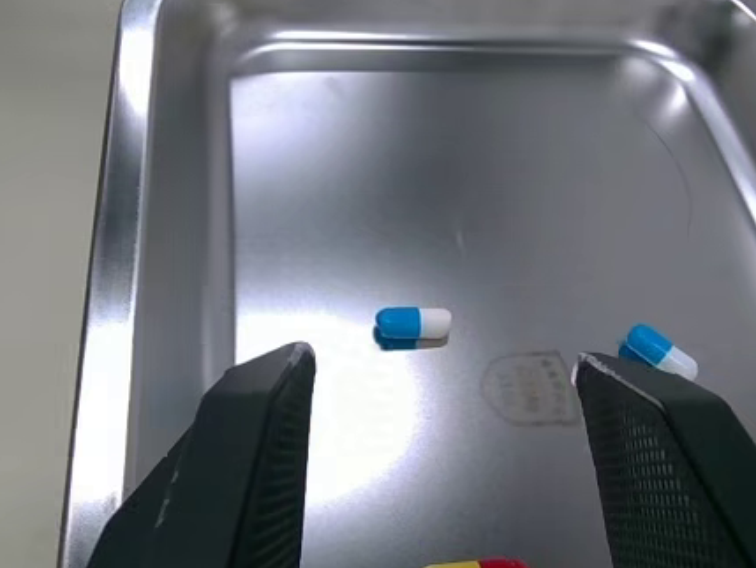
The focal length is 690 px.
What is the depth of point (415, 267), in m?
0.18
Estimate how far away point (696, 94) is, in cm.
22.6
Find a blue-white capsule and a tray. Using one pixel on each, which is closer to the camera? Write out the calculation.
Blue-white capsule: pixel (645, 346), depth ≈ 16.8 cm
Tray: pixel (563, 147), depth ≈ 20.9 cm
Compare the depths: 16.8 < 20.9
Answer: blue-white capsule
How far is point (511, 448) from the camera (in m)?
0.15
